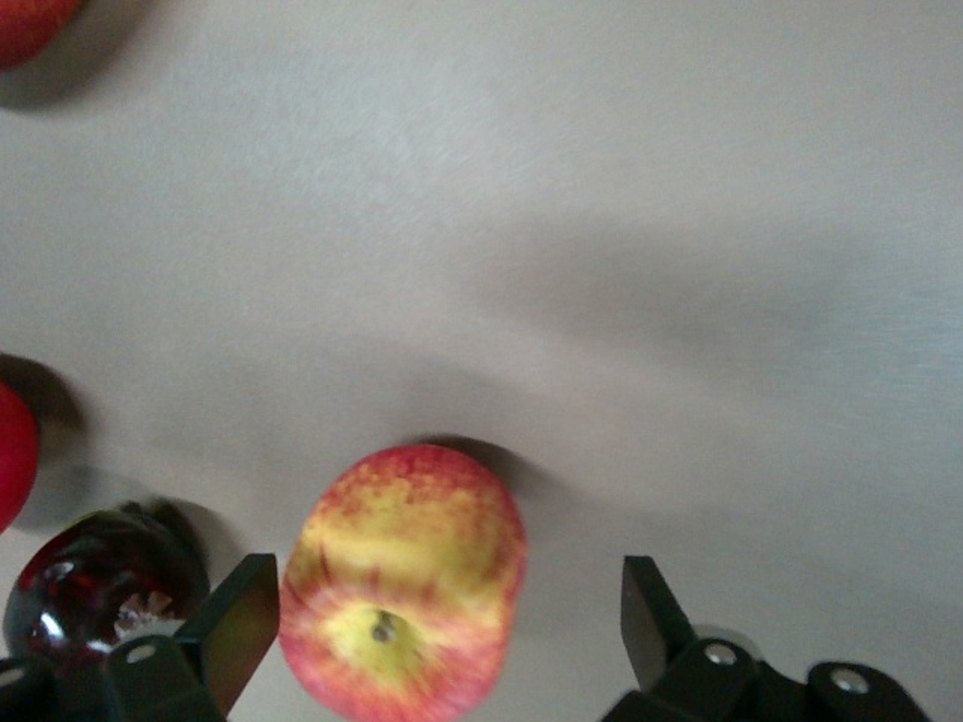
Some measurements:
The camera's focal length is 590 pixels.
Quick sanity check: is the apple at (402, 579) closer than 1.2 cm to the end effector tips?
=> no
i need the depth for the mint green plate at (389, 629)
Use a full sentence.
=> I can't tell, because I don't see any mint green plate.
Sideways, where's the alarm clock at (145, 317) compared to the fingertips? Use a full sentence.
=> I don't see an alarm clock.
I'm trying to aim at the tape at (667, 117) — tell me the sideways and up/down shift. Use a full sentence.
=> I can't find the tape in this picture.
